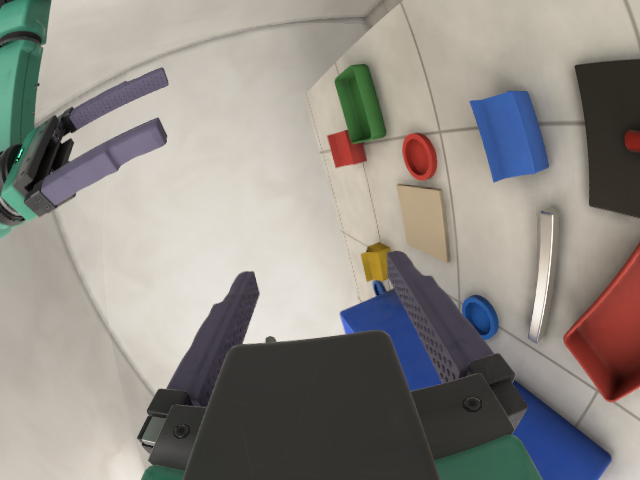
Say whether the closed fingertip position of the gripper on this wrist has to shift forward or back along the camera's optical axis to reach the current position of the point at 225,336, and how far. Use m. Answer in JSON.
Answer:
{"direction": "back", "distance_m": 0.062}

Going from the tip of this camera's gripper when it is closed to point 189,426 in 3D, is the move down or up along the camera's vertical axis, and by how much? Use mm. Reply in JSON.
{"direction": "down", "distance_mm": 24}

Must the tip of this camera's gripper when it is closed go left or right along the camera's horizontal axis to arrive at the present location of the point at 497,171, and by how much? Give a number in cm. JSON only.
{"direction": "right", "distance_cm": 14.2}

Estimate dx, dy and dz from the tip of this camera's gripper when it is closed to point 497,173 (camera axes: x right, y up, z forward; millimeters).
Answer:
(142, 74, 19)

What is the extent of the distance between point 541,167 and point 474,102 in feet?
0.257

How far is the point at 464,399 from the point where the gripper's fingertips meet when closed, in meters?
0.123

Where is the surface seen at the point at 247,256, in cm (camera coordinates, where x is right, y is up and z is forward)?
(-42.6, -9.7, 158.4)

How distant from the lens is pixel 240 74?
1.316 metres

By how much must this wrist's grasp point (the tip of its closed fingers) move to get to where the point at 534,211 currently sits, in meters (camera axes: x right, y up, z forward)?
(0.205, 0.048, 0.041)

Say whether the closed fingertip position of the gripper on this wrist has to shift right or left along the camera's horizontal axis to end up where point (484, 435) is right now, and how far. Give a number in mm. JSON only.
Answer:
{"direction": "right", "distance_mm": 32}

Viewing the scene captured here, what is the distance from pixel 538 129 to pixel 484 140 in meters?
0.058

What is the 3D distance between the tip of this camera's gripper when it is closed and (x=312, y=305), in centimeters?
166.8

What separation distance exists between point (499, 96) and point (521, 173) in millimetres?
64

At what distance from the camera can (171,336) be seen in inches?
61.23

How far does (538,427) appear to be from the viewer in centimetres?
19.8

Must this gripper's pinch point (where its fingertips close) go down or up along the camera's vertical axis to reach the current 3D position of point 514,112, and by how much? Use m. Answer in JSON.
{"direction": "up", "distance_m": 0.121}

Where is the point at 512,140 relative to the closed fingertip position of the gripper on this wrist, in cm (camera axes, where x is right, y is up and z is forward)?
(15.2, 10.0, 0.6)

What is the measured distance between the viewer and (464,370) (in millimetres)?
69

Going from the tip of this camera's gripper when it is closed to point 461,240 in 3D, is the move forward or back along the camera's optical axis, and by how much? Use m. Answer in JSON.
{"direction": "forward", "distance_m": 0.169}

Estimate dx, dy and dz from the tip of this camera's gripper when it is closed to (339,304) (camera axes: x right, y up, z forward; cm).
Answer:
(13.2, -41.8, 167.3)
